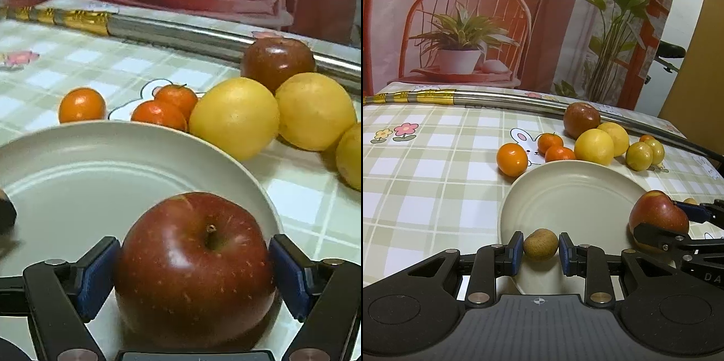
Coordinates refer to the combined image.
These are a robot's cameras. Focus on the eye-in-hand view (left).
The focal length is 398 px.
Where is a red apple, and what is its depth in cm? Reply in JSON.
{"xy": [194, 260], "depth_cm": 12.0}
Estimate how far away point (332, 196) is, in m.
0.249
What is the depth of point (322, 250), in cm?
21.2
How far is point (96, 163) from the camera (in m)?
0.256
